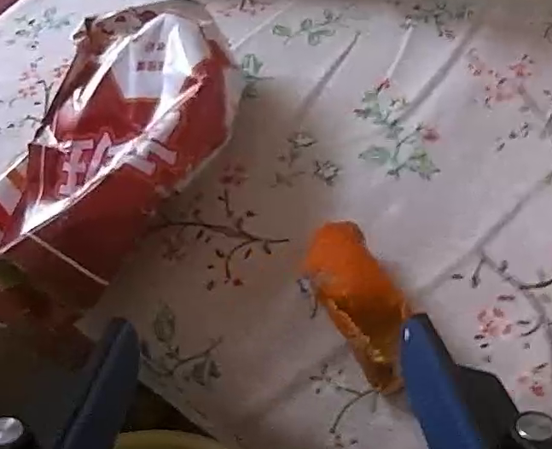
(1) Work out whether the surface at column 322, row 189 or the surface at column 401, row 408 is the more distant one.
Solution: surface at column 322, row 189
(2) Work out whether the surface at column 437, row 160 or the surface at column 438, row 343 is the more distant one.
Solution: surface at column 437, row 160
(3) In this picture, how far from the camera is the surface at column 521, row 281 (mm)? Number only.
Solution: 152
(4) In this picture, how far from the camera is the surface at column 384, row 413 (mm)? Number only.
Solution: 135
(5) Quick one: depth of the surface at column 85, row 201 (mm)? Number only.
Solution: 147
